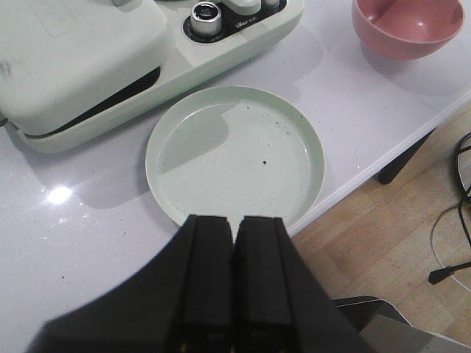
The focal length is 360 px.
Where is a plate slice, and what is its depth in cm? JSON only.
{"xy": [232, 154], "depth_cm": 39.0}
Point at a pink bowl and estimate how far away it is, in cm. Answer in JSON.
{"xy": [402, 29], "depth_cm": 48.2}
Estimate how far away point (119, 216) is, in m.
0.36
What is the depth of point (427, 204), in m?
1.23
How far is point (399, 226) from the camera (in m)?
1.19
